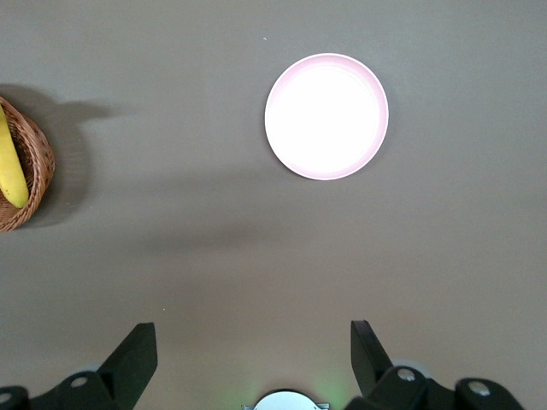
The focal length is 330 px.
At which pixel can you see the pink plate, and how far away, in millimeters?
(325, 116), 540 millimeters

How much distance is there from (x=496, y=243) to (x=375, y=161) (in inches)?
10.68

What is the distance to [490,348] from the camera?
25.55 inches

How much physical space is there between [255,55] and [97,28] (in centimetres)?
25.8

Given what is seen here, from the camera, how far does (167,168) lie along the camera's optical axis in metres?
0.579

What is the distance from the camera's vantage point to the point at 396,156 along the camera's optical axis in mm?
560

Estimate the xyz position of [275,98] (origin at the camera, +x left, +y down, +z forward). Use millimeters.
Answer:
(0, -173, 530)

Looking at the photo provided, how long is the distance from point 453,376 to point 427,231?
325 millimetres

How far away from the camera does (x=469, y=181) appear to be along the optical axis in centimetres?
56.7

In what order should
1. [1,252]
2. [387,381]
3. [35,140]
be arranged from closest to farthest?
[387,381]
[35,140]
[1,252]

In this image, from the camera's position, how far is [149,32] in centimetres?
52.4

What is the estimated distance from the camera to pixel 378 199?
22.83 inches

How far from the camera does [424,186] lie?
1.875ft

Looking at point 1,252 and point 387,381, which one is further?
point 1,252

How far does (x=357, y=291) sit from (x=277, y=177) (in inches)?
10.50

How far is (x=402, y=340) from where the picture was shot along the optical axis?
25.60 inches

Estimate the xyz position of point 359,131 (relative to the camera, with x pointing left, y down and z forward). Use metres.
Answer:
(-0.137, -0.124, 0.542)

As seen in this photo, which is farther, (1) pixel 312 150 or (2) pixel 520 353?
(2) pixel 520 353
